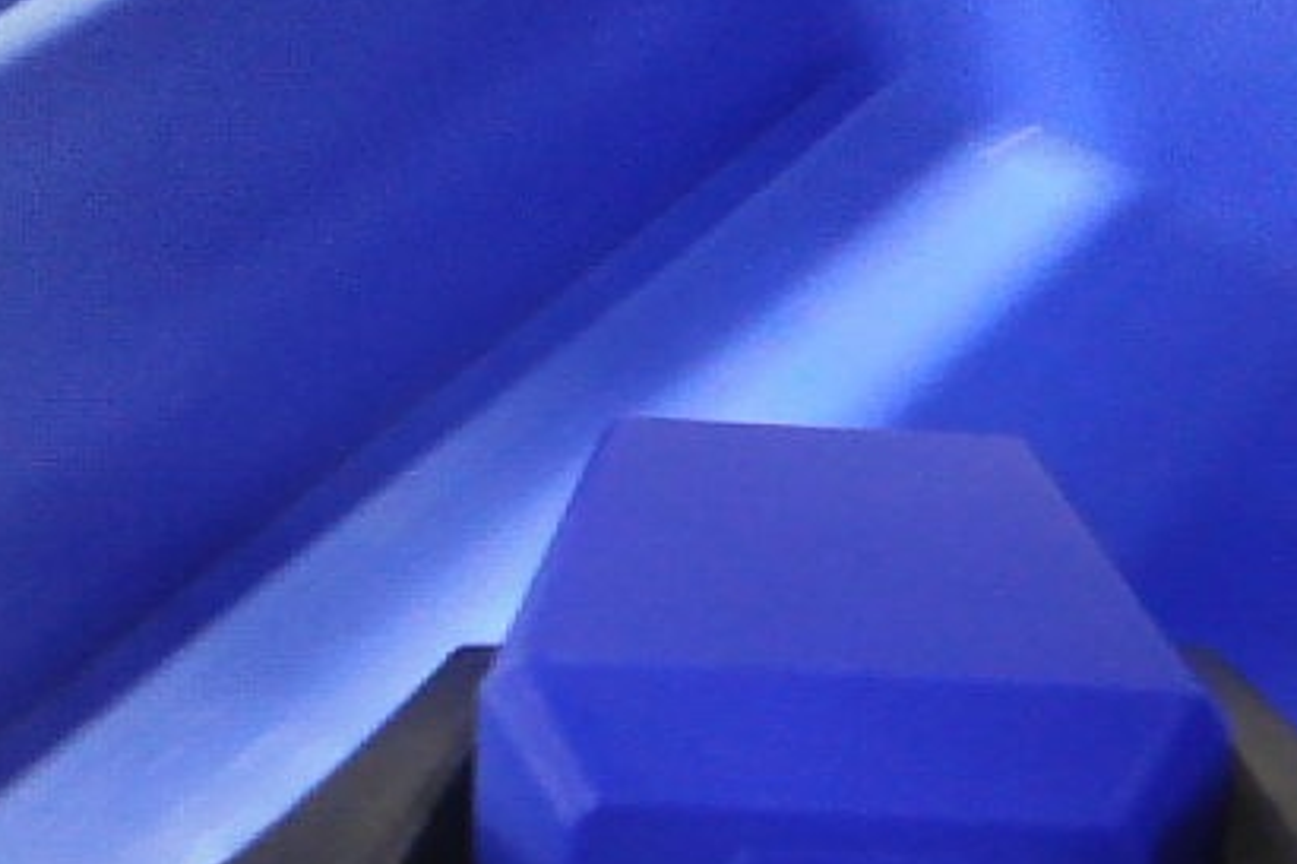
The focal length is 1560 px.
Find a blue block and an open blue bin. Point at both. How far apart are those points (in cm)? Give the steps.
Blue block: at (836, 770), depth ≈ 8.8 cm
Open blue bin: at (302, 292), depth ≈ 42.4 cm
Offset across the image ≈ 15.2 cm
Depth offset = 42.4 − 8.8 = 33.6 cm
Distance = √(offset across the image² + depth offset²) = √(15.2² + 33.6²) = 36.9 cm
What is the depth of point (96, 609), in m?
0.414
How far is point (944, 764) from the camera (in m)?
0.089
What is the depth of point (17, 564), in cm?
39.4
